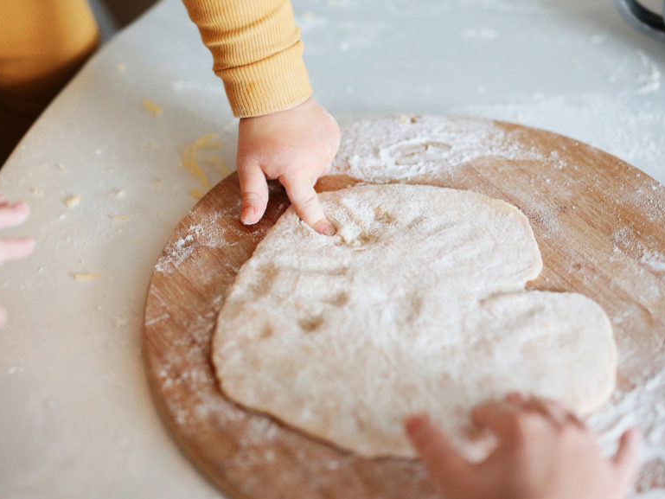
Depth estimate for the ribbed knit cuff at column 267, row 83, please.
~572 millimeters
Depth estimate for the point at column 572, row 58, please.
~711 millimeters
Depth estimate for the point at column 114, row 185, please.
~605 millimeters
